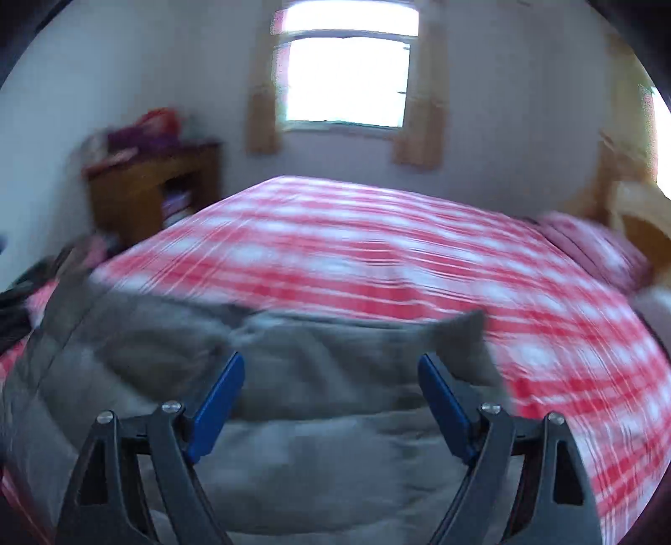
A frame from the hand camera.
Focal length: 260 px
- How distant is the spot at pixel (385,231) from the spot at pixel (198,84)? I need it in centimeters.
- About 248 centimeters.
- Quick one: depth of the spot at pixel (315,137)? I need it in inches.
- The depth is 75 inches.
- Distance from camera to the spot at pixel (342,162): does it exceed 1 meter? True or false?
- true
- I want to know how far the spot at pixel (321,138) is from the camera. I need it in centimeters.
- Looks like 190 centimeters.
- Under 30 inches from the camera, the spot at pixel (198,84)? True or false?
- false
